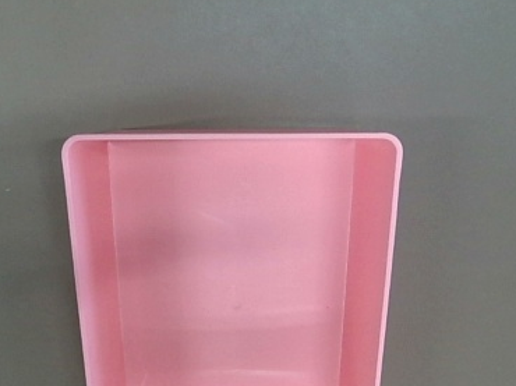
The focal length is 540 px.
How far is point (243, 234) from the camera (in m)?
0.503
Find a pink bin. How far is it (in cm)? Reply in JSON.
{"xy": [233, 251], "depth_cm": 50.8}
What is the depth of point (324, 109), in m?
0.467
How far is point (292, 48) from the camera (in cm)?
45.0
